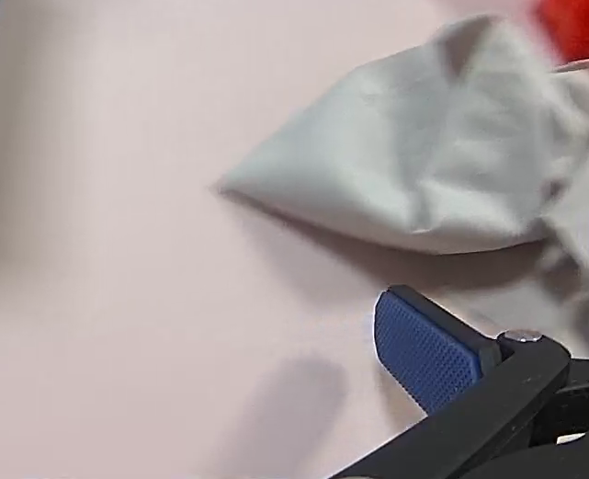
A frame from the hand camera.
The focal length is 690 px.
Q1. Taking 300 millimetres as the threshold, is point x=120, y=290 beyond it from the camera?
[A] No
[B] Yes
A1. [A]

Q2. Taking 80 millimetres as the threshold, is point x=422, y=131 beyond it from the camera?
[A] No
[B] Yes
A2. [B]

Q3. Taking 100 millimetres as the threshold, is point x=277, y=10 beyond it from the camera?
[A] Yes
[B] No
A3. [A]

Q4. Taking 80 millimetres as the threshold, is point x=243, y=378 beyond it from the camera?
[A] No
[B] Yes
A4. [B]

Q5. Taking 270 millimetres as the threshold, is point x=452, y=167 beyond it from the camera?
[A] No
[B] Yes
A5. [A]

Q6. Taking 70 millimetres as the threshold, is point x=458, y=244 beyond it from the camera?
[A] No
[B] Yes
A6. [B]

